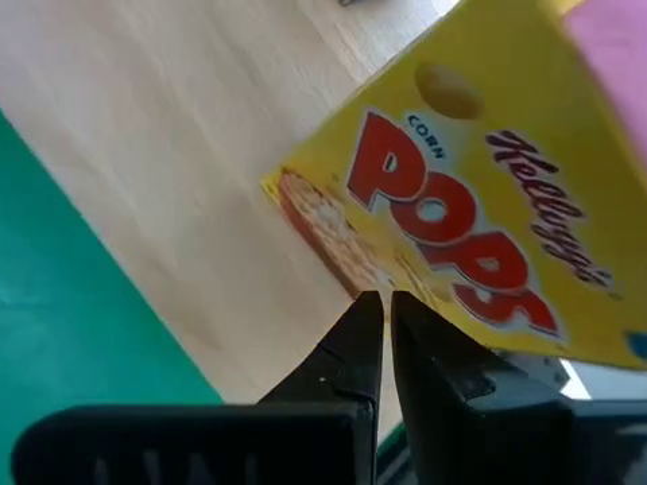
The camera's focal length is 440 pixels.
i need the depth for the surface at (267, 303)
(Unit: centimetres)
15.8 cm.

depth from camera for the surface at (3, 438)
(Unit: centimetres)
25.0 cm.

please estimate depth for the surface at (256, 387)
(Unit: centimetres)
15.5 cm.

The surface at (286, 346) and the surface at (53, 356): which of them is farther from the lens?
The surface at (53, 356).

